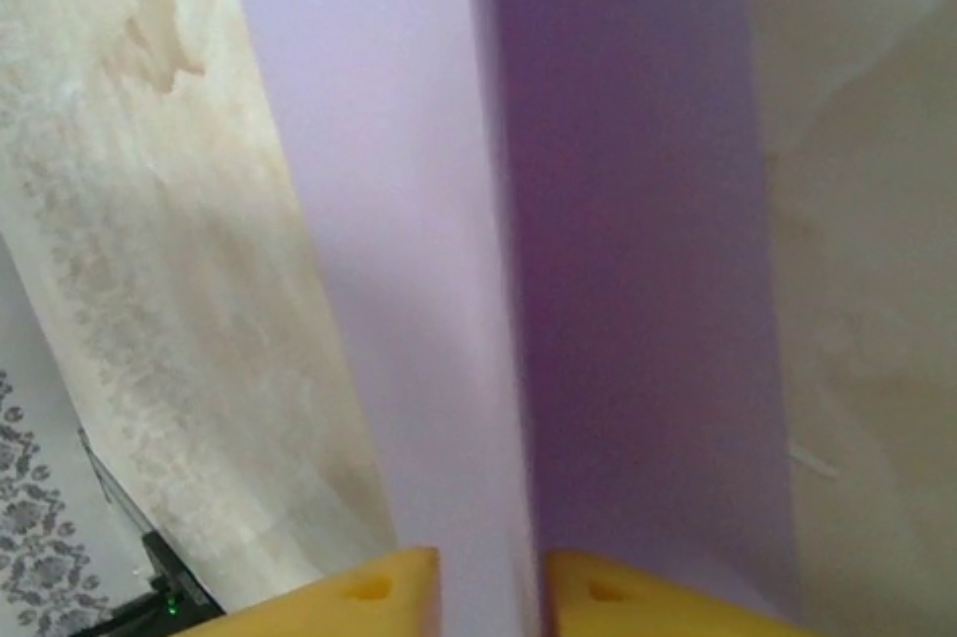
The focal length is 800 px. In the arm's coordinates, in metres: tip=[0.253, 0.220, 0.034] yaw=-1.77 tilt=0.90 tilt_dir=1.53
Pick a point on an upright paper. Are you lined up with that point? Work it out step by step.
Upright paper: pixel (609, 197)
Where the gripper would land if it went straight down: (634, 488)
Error right in the image ≈ -0.009 m
Error up in the image ≈ 0.040 m
Image right, in the arm's axes = (cos(yaw), sin(yaw)) = (cos(-1.77), sin(-1.77)) = (-0.198, -0.980)
Image up, in the arm's axes = (-sin(yaw), cos(yaw)) = (0.980, -0.198)
Move = error right × image right + error up × image up = -0.009 × (-0.198, -0.980) + 0.040 × (0.980, -0.198) = (0.041, 0.001) m
Goal = tip + move = (0.253, 0.220) + (0.041, 0.001) = (0.294, 0.221) m
Length of the move = √(0.041² + 0.001²) = 0.041 m
Lined up (within 0.02 m)? 0.041 ≥ 0.02, so no
